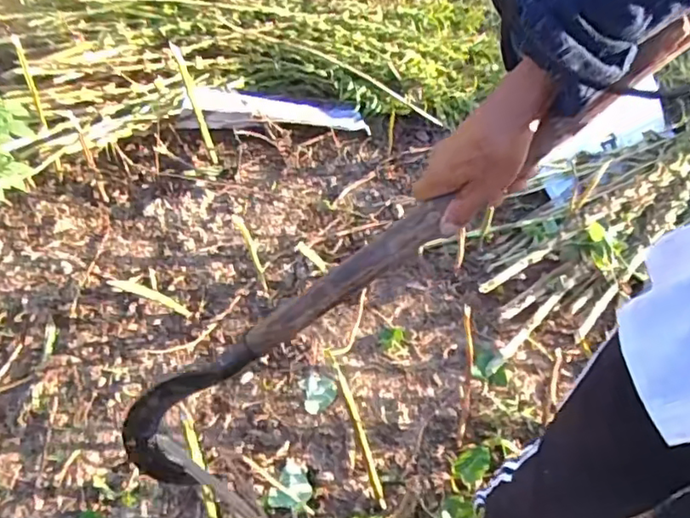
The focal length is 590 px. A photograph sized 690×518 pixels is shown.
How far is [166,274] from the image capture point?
1328 mm

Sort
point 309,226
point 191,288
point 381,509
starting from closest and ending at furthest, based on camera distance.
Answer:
point 381,509
point 191,288
point 309,226

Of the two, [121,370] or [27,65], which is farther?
[27,65]

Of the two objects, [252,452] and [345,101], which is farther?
[345,101]

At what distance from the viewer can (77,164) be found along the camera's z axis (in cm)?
151.7

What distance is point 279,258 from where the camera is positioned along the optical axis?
138.3 centimetres

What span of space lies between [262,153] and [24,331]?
709 millimetres

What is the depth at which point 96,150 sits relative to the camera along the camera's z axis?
144.3cm

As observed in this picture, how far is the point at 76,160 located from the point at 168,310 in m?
0.54

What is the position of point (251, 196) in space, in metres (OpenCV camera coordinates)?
(-0.238, -0.161, 1.496)

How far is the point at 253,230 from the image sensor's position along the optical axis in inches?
56.46

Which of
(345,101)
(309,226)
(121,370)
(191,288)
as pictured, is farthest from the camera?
(345,101)

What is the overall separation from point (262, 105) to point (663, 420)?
1.28 metres

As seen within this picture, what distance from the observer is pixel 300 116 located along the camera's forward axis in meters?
1.59

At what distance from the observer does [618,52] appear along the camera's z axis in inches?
15.75

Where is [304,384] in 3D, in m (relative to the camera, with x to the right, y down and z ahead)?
(-0.081, 0.244, 1.179)

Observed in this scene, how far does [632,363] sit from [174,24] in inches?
57.32

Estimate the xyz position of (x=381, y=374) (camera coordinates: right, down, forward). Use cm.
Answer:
(7.2, 22.9, 120.0)

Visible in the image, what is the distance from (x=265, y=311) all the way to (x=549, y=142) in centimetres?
91.1

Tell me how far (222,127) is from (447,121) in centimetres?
60.9

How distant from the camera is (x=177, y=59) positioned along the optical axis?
5.037 ft

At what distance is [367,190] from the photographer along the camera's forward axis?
1.50 m

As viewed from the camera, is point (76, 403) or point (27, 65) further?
point (27, 65)
